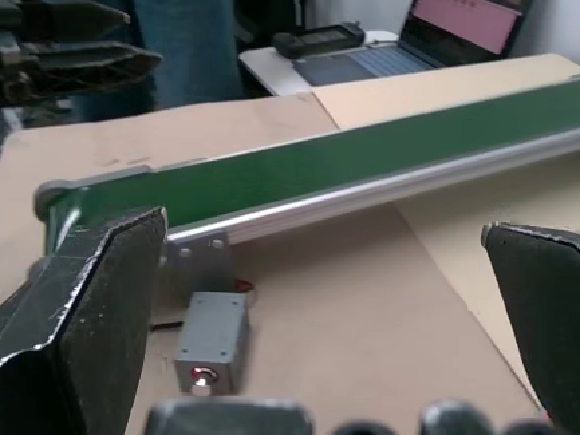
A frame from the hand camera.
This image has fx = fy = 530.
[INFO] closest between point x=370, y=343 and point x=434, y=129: point x=370, y=343
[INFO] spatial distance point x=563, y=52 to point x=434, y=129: 45.9 cm
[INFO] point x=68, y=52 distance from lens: 29.2 cm
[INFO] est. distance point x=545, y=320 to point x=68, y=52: 28.5 cm
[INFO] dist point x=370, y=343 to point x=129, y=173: 23.4 cm
